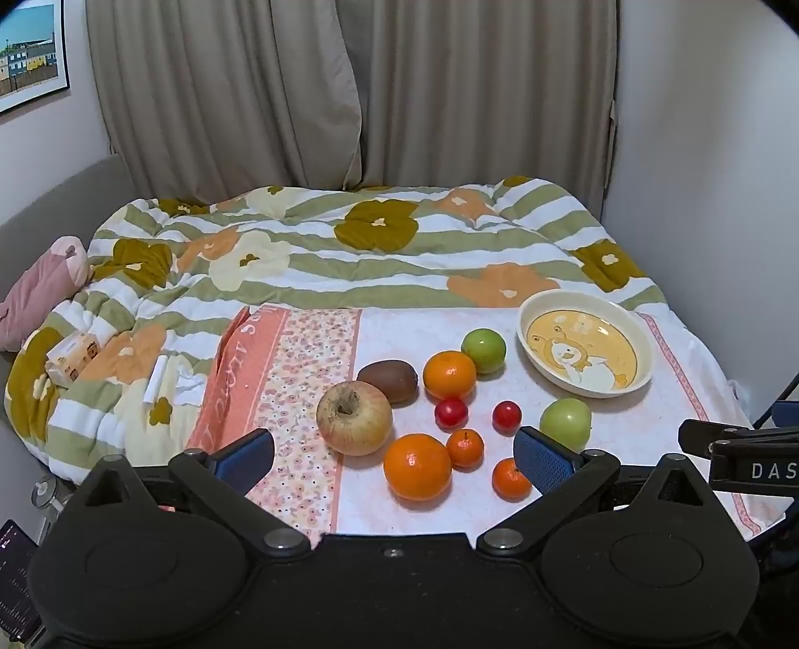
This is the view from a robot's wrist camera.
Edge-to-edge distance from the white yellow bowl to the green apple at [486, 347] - 3.4 cm
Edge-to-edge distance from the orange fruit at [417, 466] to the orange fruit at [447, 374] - 7.3 cm
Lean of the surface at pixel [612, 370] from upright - 89°
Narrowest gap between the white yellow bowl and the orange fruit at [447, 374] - 7.2 cm
